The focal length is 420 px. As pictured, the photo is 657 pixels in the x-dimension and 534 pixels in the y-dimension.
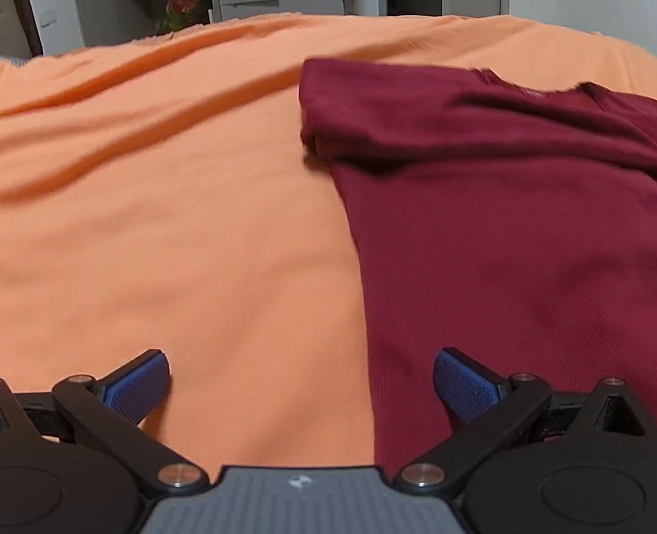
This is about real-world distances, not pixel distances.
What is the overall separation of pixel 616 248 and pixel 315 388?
0.509ft

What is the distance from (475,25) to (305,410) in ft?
2.08

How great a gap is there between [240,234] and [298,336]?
0.07 metres

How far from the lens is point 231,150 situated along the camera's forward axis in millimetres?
284

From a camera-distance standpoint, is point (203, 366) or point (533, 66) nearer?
point (203, 366)

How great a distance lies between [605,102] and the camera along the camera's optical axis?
1.183 ft

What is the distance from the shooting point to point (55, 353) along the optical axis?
154 millimetres

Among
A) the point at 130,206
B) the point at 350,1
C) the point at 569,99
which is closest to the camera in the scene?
the point at 130,206

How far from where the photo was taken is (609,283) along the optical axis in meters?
0.15

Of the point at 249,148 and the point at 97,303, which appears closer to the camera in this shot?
the point at 97,303

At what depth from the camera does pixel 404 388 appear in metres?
0.14

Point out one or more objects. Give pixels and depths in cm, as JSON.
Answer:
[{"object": "orange bedsheet", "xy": [102, 202], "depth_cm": 24.0}, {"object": "dark red T-shirt", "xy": [550, 247], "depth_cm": 17.7}]

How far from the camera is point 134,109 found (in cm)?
34.8

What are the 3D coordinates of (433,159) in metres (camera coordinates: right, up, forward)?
(0.066, 0.067, 0.248)

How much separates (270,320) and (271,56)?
0.38m

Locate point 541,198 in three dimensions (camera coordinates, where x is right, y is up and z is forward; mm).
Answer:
(117, 36, 204)

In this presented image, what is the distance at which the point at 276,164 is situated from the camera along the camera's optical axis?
0.26 m

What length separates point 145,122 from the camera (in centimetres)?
31.0
